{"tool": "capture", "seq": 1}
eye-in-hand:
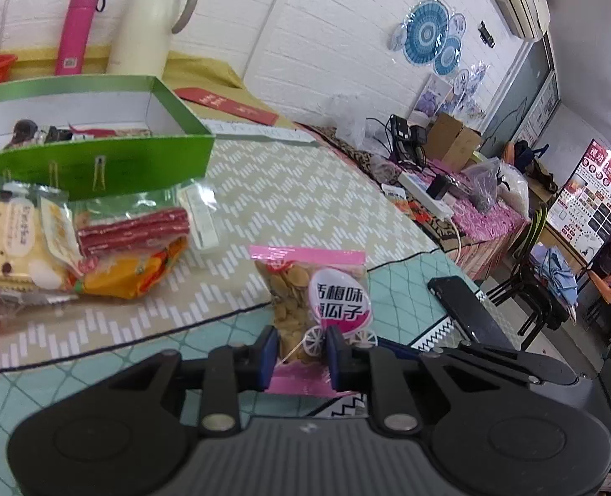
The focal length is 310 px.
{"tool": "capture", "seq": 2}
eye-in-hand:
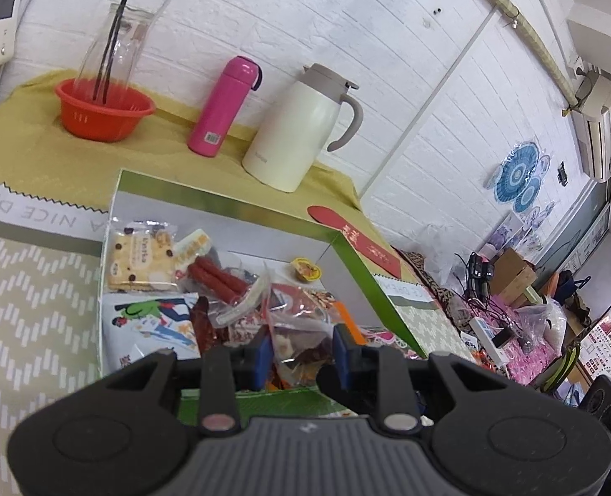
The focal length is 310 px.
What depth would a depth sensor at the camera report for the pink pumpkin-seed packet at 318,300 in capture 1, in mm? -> 160 mm
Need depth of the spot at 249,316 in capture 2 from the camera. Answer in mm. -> 232 mm
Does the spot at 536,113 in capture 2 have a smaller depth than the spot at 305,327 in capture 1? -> no
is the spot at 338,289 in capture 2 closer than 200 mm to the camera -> no
